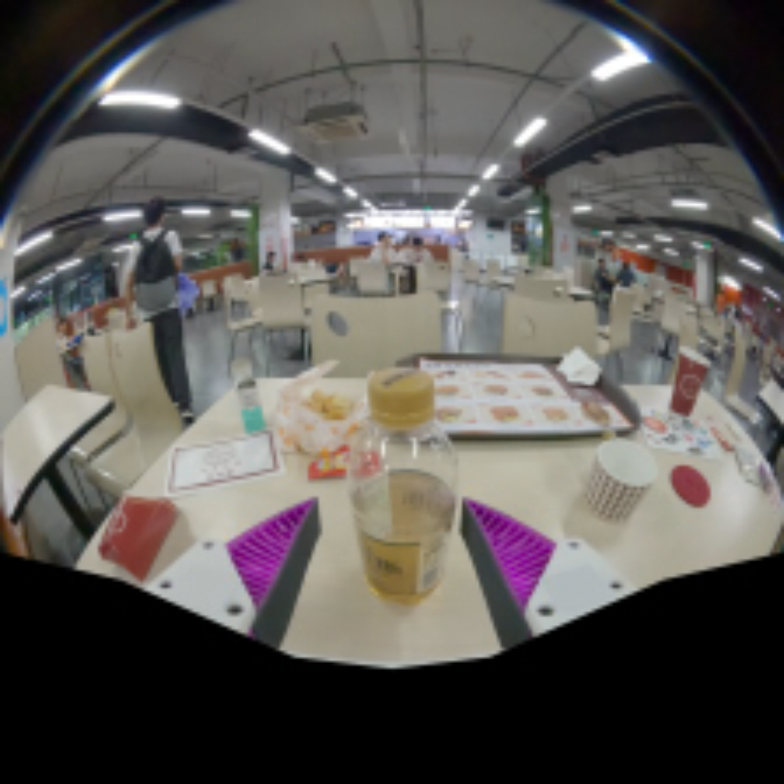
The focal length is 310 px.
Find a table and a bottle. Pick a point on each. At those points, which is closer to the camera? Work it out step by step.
Table: pixel (491, 481), depth ≈ 31.9 cm
Bottle: pixel (407, 502), depth ≈ 13.8 cm
Compare the depths: 13.8 < 31.9
Closer: bottle
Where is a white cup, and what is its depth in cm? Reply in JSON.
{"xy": [617, 488], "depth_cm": 22.3}
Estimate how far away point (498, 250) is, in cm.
635.1
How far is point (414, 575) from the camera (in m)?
0.165
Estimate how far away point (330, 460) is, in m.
0.355
